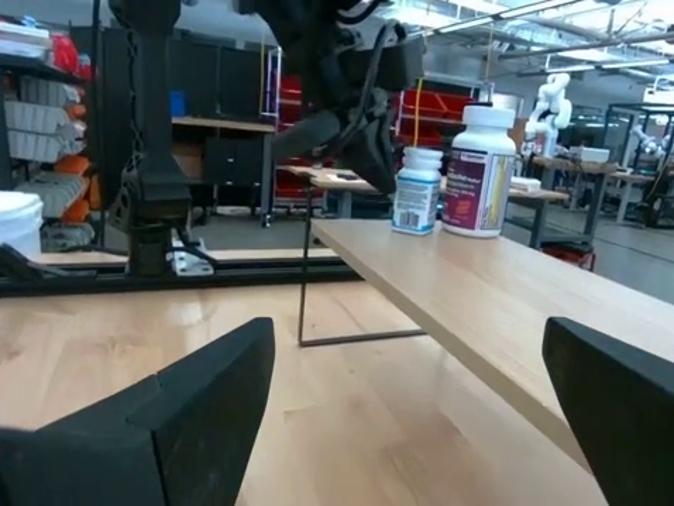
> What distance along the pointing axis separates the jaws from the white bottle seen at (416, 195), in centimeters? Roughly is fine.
The white bottle seen at (416, 195) is 33 centimeters ahead.
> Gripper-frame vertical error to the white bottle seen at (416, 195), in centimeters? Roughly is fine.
The gripper's vertical error to the white bottle seen at (416, 195), expressed in its own frame, is 4 centimeters down.
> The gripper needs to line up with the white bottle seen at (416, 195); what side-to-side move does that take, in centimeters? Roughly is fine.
4 centimeters to the right.
